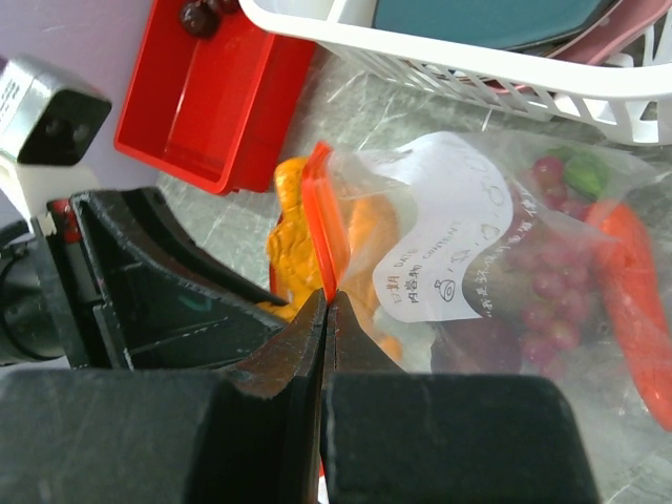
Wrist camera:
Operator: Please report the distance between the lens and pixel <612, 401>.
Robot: 29.4 cm
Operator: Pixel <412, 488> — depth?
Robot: 2.9 cm
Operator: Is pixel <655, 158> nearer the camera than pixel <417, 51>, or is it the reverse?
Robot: pixel <417, 51>
